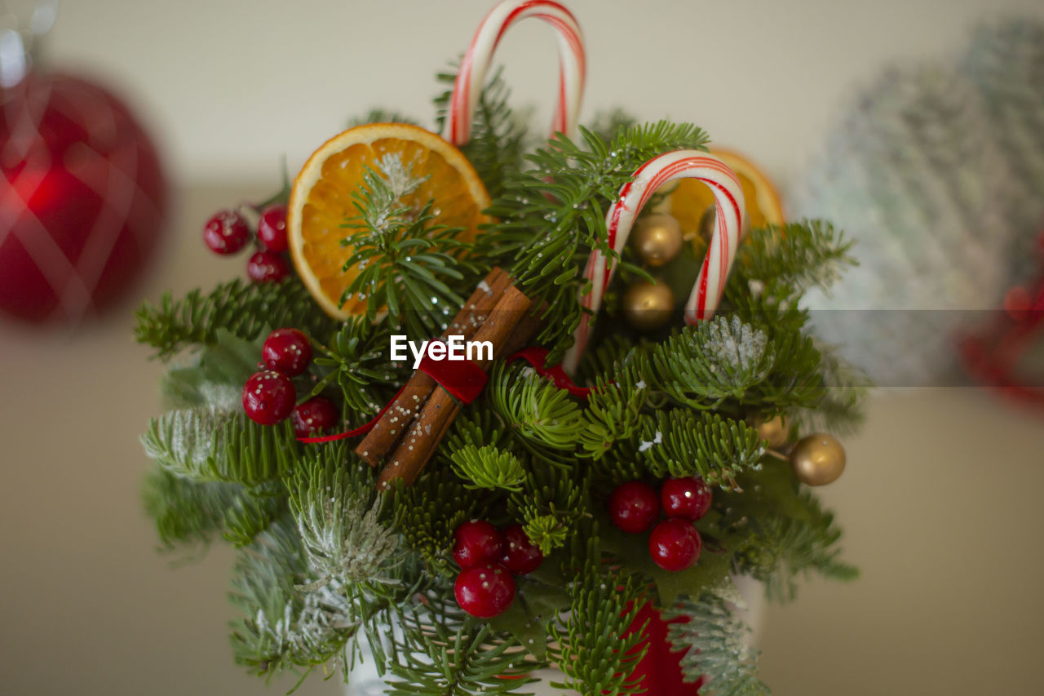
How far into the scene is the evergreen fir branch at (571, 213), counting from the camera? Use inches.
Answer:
It's about 9.4 inches away.
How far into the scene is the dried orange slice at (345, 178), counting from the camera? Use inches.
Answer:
It's about 10.7 inches away.
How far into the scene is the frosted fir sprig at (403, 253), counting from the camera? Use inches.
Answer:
It's about 9.7 inches away.
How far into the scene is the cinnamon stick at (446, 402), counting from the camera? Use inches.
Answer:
It's about 9.6 inches away.
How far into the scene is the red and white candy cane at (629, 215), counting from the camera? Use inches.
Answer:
It's about 9.8 inches away.
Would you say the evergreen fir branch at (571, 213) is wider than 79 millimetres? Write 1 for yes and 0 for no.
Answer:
0
